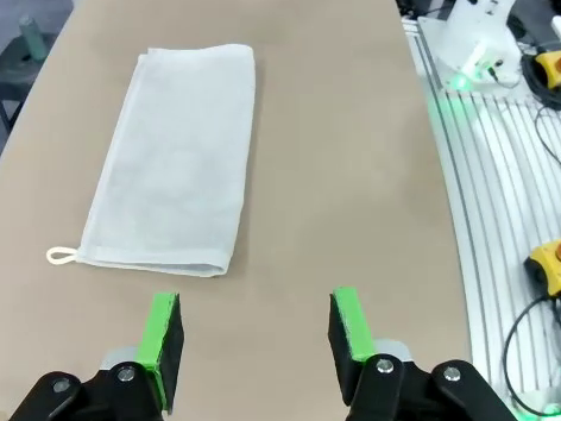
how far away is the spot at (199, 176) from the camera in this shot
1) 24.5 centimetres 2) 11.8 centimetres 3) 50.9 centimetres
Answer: 3
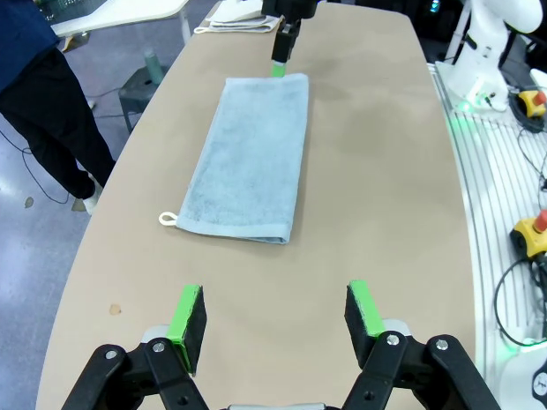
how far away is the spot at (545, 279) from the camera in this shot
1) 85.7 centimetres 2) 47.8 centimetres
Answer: 2
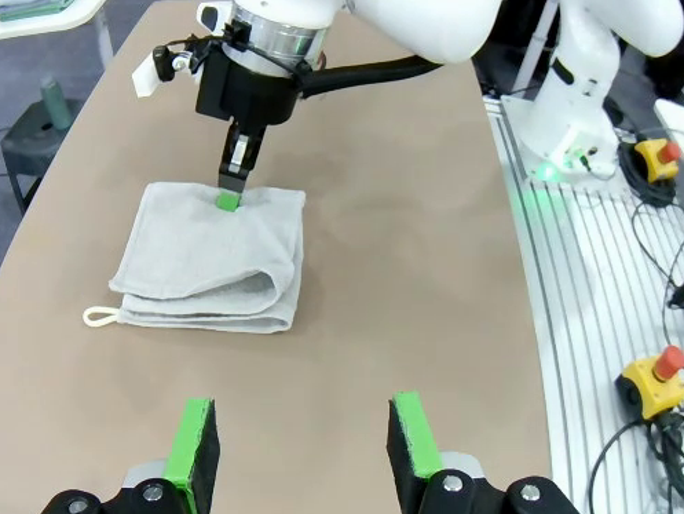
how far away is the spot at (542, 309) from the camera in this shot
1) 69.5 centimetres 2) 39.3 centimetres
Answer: 1
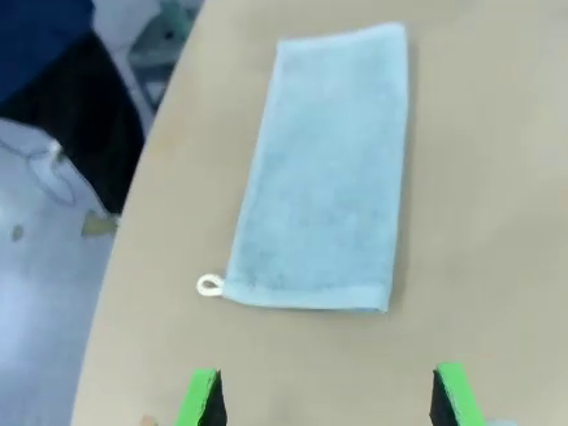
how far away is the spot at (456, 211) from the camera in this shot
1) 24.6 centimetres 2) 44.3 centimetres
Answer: 2
